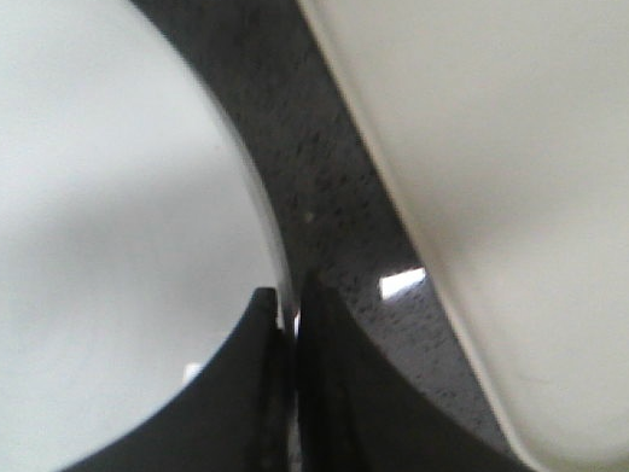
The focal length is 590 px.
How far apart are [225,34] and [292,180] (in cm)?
5.4

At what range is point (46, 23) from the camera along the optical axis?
0.459 ft

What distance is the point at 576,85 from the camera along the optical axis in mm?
187

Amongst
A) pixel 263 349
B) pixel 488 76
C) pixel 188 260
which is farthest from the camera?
pixel 488 76

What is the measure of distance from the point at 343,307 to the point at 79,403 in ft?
0.31

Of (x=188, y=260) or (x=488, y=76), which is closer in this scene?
(x=188, y=260)

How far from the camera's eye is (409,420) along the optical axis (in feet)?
0.25

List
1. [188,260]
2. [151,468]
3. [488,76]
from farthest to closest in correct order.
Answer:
[488,76]
[188,260]
[151,468]

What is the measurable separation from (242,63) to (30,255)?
3.52 inches

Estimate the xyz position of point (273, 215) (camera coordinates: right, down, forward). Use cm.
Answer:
(-1.4, -0.7, 20.3)

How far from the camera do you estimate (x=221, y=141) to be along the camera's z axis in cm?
19.9

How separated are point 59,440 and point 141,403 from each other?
0.03m

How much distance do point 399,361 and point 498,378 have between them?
0.03 meters

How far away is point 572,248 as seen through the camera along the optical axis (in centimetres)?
19.9

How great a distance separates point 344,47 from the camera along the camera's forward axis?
0.619ft

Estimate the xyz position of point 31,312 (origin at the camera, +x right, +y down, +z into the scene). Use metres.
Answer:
(-0.078, 0.021, 0.164)

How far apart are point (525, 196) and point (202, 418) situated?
0.15 metres

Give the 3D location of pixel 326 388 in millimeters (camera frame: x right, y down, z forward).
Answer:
(2, 22, 89)

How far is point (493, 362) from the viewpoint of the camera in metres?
0.20

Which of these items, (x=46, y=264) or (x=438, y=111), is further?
(x=438, y=111)

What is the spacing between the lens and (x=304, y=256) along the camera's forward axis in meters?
0.21

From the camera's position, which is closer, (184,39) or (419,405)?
(419,405)

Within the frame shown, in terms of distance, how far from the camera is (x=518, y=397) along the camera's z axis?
0.686 ft
